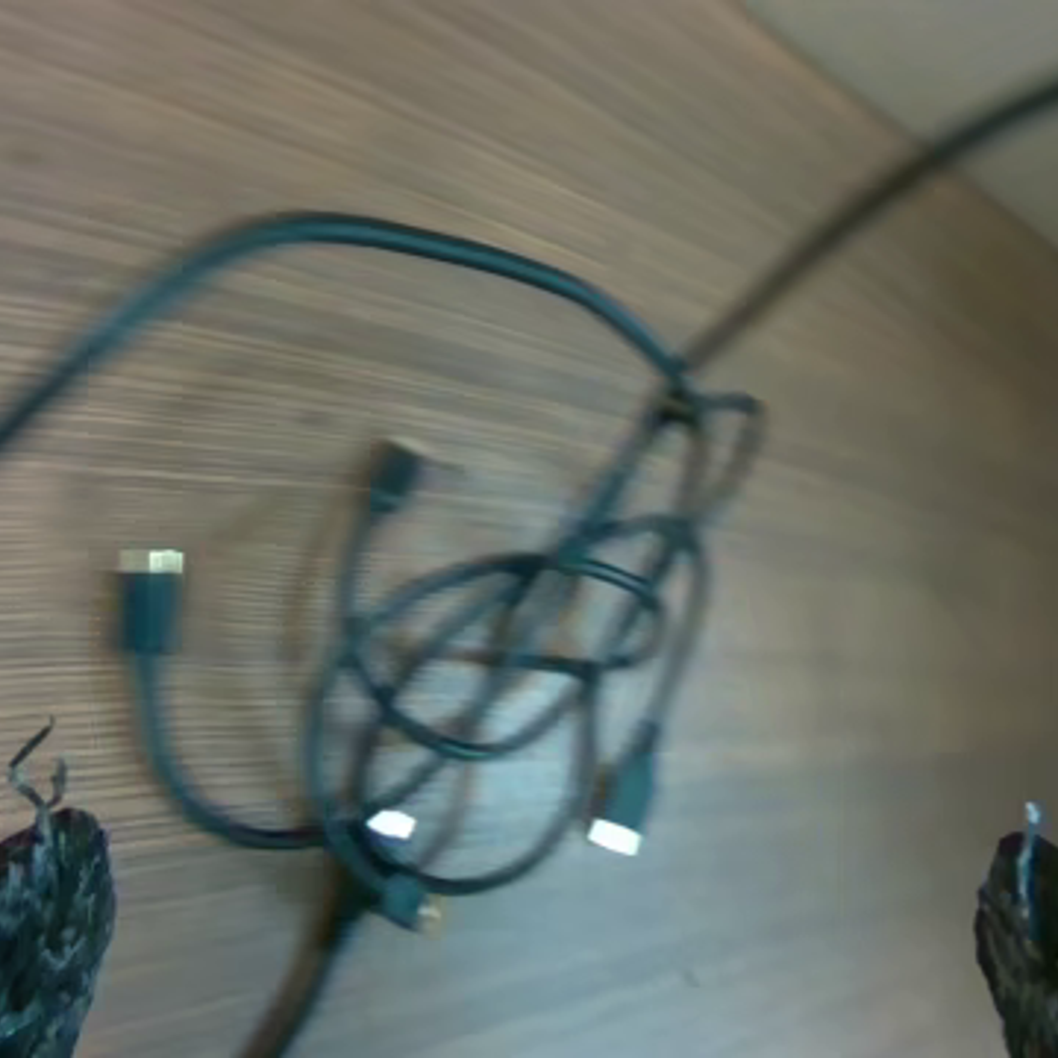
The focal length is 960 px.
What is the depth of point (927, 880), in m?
0.561
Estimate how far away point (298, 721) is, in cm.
29.6
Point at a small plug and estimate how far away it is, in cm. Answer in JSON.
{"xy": [151, 571], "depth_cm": 26.9}
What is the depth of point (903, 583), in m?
0.563
